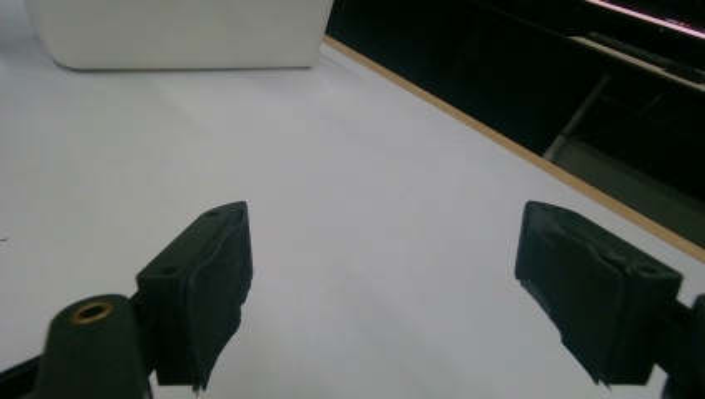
[INFO] the spot at (177, 90) rearward offset from the spot at (637, 366) (centimeters): 25
[INFO] camera-to-bin located at (178, 32) distance (centimeters): 32
[INFO] distance from camera to the spot at (295, 67) (centimeters): 43
[INFO] camera range to the spot at (519, 37) (centimeters): 106
[INFO] range to the spot at (674, 358) (centimeters): 6
[INFO] the spot at (544, 103) range from camera (centimeters): 159
[INFO] real distance the bin located at (178, 32) to the spot at (519, 37) (centimeters): 104
